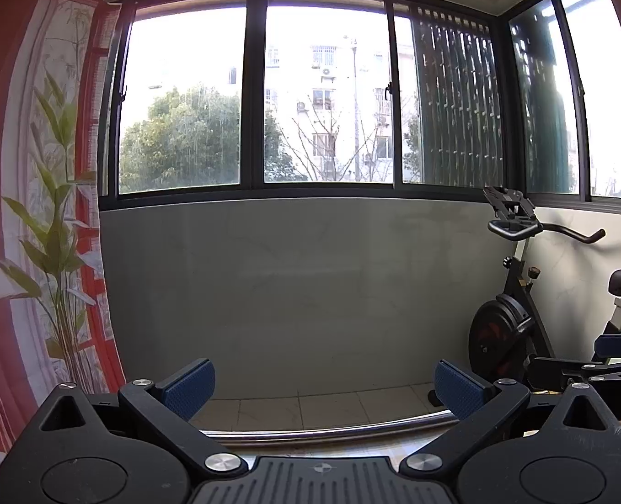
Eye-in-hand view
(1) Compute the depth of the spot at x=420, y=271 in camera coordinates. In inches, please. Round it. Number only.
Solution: 64
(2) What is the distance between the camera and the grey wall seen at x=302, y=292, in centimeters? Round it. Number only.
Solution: 158
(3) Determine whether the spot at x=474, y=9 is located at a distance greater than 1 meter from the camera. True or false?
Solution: true
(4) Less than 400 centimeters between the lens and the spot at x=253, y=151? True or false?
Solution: true
